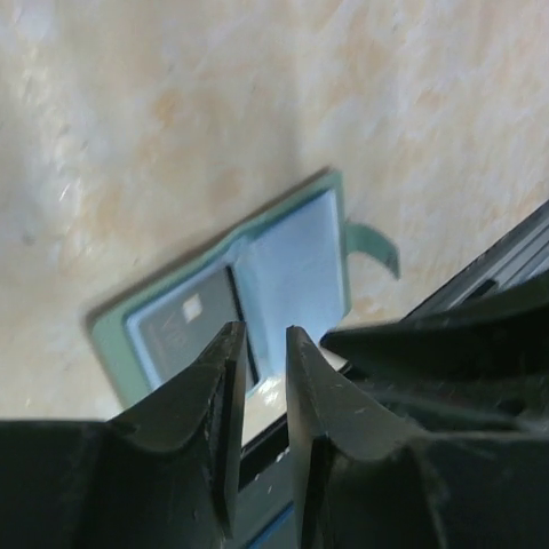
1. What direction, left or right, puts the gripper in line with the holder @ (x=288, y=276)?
Right
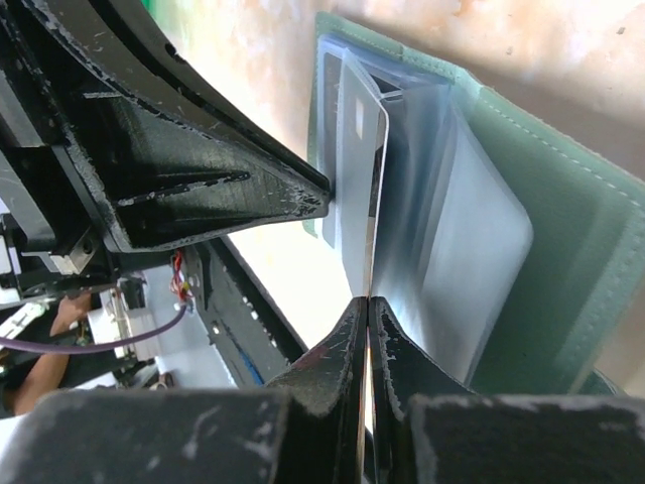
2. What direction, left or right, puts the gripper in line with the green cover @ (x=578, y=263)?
Right
